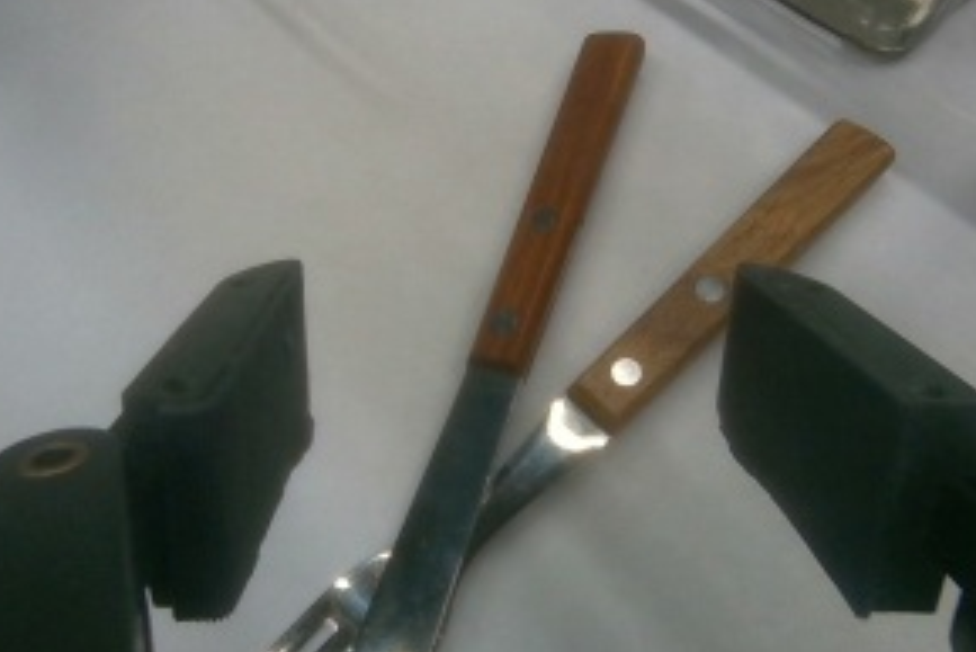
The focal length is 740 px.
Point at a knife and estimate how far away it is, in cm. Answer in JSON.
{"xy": [396, 633], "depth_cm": 13.5}
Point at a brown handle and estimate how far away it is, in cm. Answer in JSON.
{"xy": [845, 160], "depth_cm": 16.9}
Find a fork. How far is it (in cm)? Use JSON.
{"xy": [815, 190], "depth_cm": 16.6}
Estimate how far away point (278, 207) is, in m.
0.190
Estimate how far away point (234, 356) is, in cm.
7.3
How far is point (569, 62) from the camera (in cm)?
20.4
